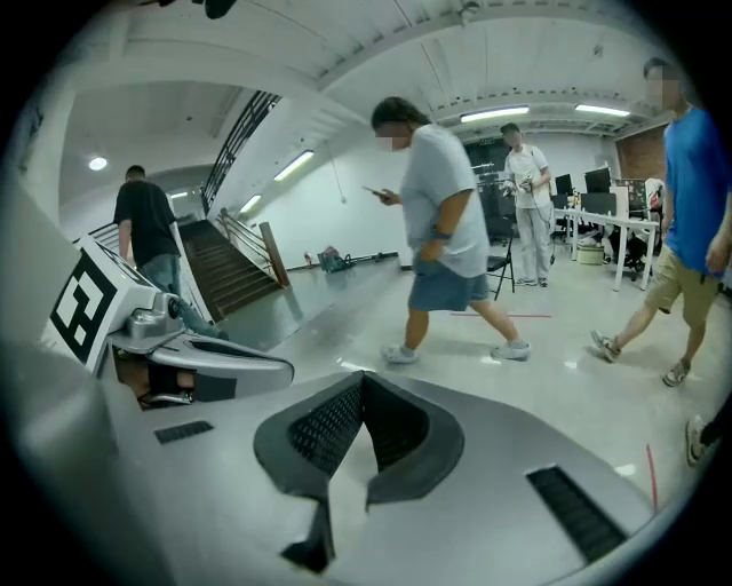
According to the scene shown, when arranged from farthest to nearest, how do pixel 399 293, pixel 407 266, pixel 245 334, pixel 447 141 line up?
pixel 407 266 → pixel 399 293 → pixel 245 334 → pixel 447 141

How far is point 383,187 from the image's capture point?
2585mm

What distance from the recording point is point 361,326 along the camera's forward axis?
5.545 ft

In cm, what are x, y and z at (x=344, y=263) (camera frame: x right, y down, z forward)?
(-39.2, -49.7, 315.2)

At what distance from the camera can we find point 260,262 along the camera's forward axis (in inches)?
158.63

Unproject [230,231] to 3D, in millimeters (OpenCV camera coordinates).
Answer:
(-3462, -1507, 3627)

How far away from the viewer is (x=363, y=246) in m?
3.24

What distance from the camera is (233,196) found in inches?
133.12

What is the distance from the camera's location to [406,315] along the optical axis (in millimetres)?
1678

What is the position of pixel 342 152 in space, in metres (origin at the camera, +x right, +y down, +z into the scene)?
(-0.425, -2.497, 2.629)

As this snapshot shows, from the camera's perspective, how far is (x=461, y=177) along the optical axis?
1.522ft

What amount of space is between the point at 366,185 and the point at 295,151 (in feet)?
5.32

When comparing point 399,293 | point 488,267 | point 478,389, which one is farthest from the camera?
point 399,293

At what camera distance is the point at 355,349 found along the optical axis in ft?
4.55

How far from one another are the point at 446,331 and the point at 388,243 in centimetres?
204.4

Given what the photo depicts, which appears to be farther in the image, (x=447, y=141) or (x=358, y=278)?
(x=358, y=278)

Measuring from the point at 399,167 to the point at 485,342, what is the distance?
2634 millimetres

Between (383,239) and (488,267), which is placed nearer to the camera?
(488,267)

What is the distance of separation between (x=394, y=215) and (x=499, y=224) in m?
1.68

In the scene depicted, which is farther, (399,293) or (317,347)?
(399,293)

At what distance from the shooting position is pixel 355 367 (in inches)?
46.84

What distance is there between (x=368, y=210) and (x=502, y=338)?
271.6cm

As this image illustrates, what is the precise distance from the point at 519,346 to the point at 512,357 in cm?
8.3
